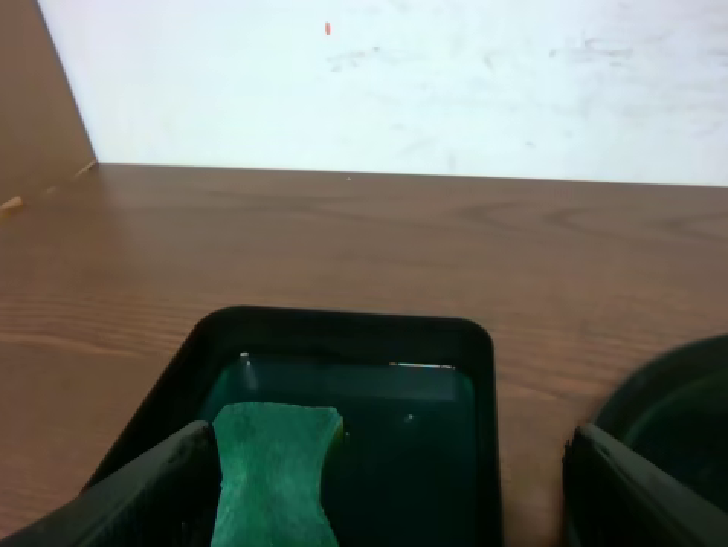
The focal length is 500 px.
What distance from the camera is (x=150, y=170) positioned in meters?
0.677

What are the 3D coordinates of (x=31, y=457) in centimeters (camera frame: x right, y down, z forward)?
(-19.4, 10.7, 29.8)

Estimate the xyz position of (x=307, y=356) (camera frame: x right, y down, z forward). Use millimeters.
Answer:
(-38, 57, 343)

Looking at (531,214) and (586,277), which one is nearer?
(586,277)

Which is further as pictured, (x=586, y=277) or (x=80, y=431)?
(x=586, y=277)

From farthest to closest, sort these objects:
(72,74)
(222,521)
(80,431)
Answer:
1. (72,74)
2. (80,431)
3. (222,521)

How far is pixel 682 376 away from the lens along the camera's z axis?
0.979ft

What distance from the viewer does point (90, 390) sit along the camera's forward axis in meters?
0.343

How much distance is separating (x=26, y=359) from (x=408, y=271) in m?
0.299

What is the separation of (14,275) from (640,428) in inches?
20.82

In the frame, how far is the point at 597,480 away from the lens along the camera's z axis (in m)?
0.081

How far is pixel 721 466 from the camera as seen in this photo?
0.253 meters

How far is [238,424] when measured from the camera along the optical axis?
264mm

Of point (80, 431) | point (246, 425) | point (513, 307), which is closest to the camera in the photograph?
point (246, 425)

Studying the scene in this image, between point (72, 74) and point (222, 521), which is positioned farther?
point (72, 74)

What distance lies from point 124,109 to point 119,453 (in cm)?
53.1

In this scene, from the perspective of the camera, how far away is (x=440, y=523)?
24.2 cm

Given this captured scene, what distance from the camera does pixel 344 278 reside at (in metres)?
0.433

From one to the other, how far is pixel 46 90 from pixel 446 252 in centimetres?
53.3

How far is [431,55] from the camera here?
529 millimetres

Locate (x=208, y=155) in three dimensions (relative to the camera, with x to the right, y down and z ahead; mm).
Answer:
(-201, -154, 657)

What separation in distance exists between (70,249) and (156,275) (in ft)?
0.394

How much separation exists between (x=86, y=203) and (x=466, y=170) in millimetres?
452
